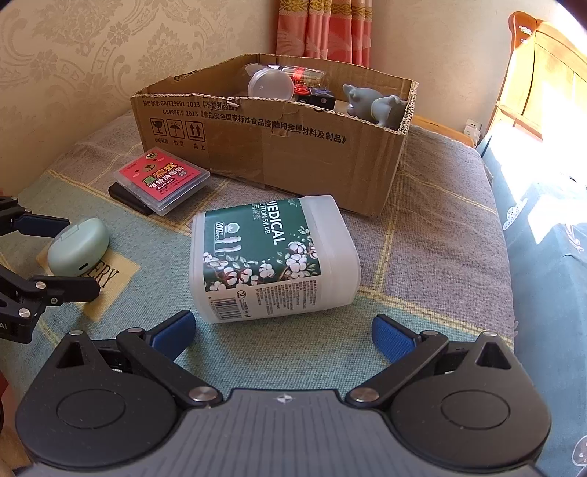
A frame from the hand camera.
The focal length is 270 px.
The camera depth at the cotton swab tub near [273, 257] is 13 centimetres.
Measured from the camera, the cardboard box near [294, 147] is 18 centimetres away.
distance from the cardboard box near [294, 147] to the cotton swab tub near [273, 257] is roughly 10 centimetres
